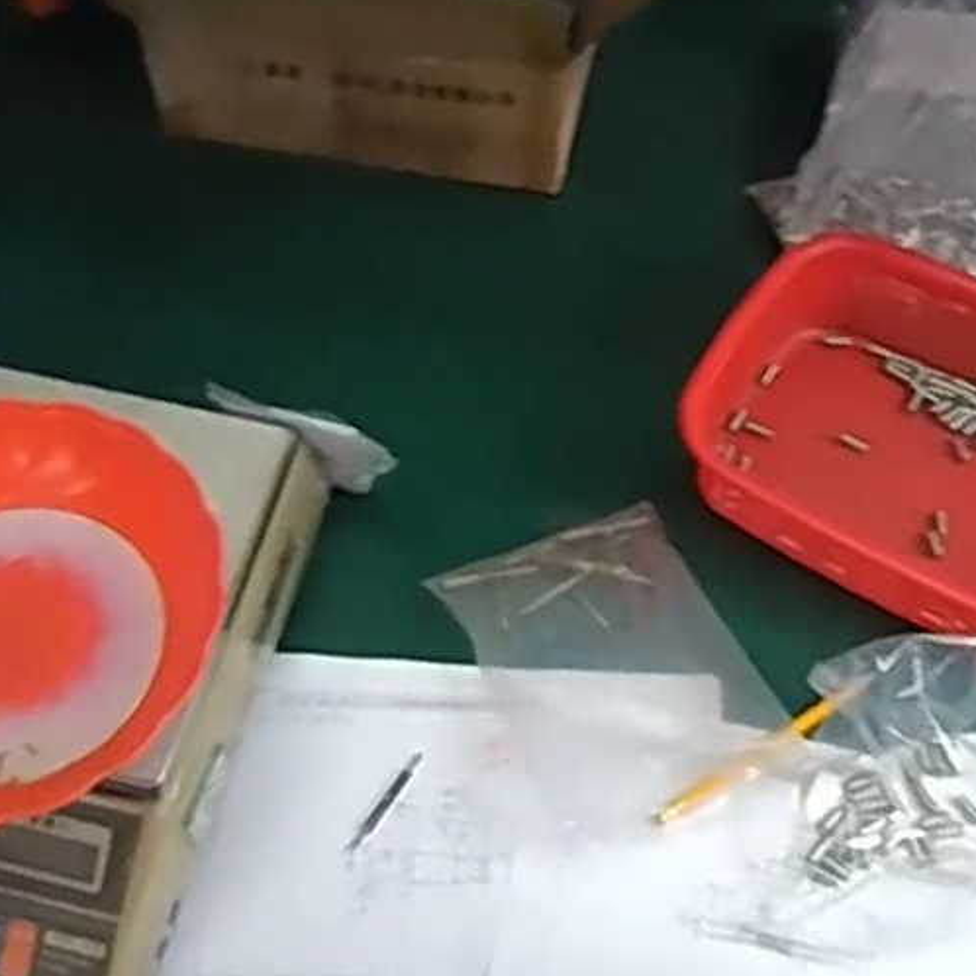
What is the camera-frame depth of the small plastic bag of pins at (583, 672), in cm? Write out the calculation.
Edges: (524, 545), (643, 831)
Real size across the view ≈ 17.5 cm
Size in pixels = √((643 - 524)² + (831 - 545)²) = 310 px
Focal length ≈ 1290 px
Depth = focal length · real size / size in pixels = 1290 · 17.5 / 310 = 72.8 cm
